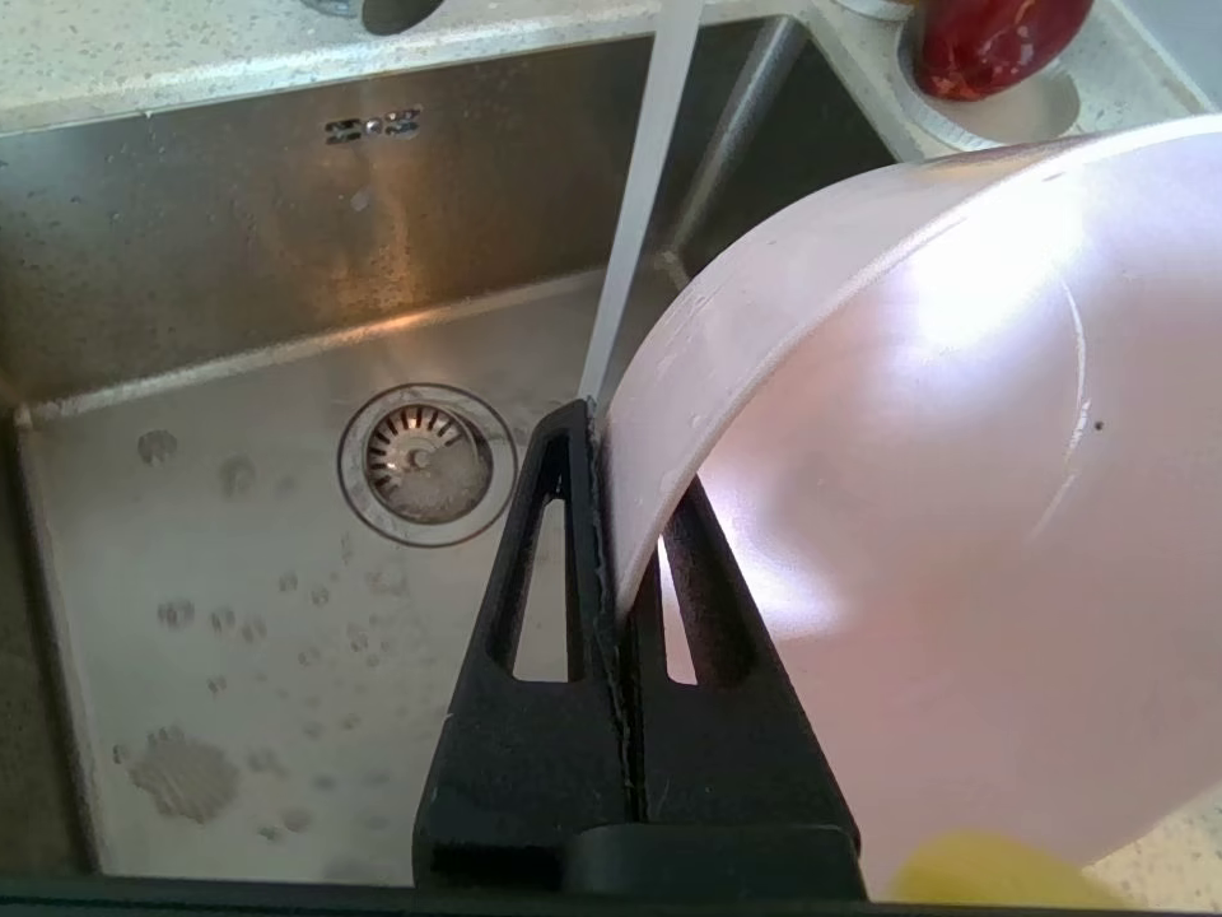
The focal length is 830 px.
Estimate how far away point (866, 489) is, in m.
0.189
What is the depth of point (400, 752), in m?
0.469
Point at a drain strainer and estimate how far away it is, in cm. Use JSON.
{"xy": [424, 456], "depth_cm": 53.7}
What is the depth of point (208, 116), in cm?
37.3
